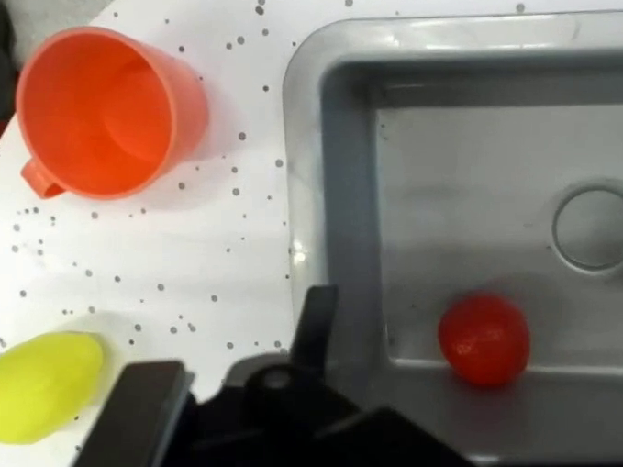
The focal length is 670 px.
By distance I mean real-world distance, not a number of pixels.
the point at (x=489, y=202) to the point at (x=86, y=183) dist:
7 in.
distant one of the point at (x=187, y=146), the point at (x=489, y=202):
The point at (x=489, y=202).
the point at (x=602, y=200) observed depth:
11 in.
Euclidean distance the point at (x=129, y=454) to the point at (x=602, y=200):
10 in.
